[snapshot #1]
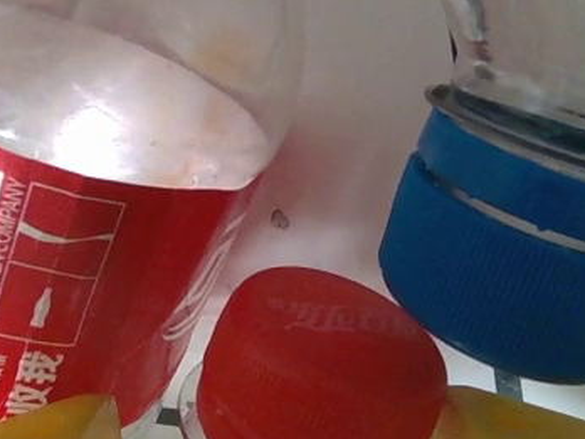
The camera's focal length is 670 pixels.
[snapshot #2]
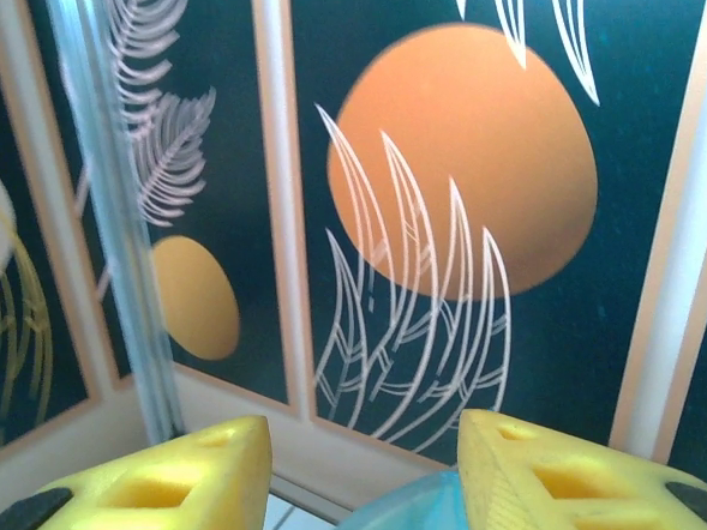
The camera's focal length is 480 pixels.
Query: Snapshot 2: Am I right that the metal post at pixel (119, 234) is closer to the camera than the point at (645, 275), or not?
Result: No
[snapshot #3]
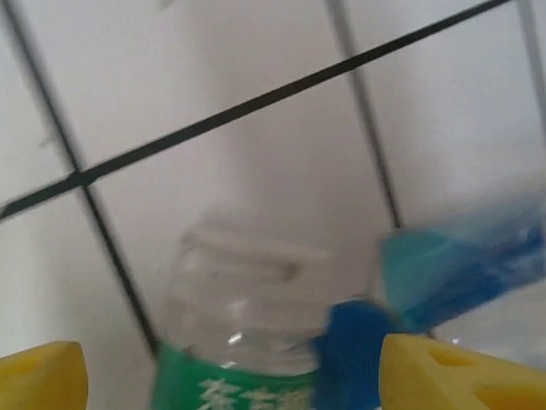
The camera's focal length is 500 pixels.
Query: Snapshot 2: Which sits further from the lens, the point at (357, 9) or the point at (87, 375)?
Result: point at (87, 375)
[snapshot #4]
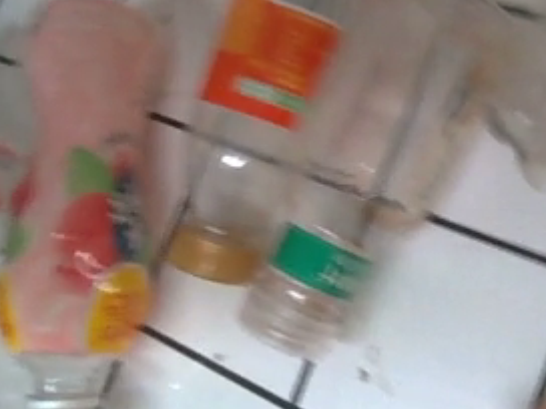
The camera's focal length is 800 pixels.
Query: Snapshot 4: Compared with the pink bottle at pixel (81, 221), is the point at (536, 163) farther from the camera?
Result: No
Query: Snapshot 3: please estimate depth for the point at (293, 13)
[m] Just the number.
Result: 0.160
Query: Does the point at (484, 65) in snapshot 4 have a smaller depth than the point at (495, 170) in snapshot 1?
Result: No
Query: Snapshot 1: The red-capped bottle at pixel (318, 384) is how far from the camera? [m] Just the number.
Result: 0.080
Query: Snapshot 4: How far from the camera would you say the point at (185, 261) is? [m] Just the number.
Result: 0.355
